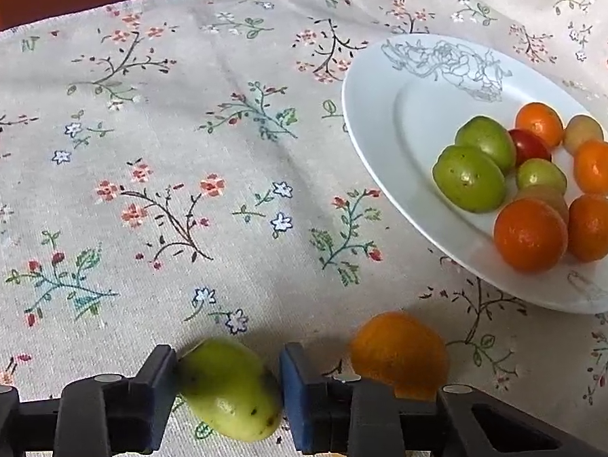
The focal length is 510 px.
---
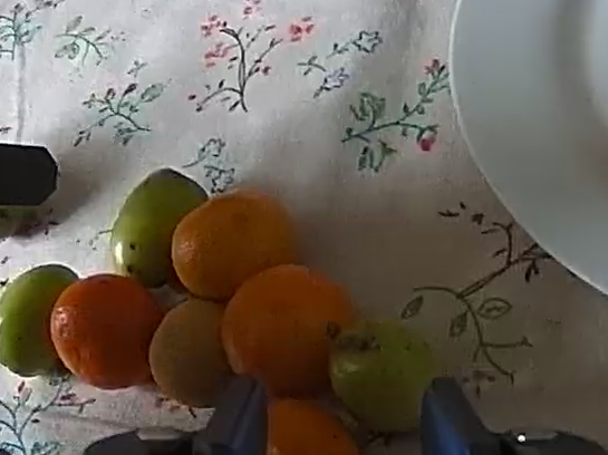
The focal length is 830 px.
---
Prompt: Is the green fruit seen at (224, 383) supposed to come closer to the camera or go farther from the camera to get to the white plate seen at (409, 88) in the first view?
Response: farther

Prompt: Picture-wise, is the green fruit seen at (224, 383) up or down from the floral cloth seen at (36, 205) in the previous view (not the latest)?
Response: down

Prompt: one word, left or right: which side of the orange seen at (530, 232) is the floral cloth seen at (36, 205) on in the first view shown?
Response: left

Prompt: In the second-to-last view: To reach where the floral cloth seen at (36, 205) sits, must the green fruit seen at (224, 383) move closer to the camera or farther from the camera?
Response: farther

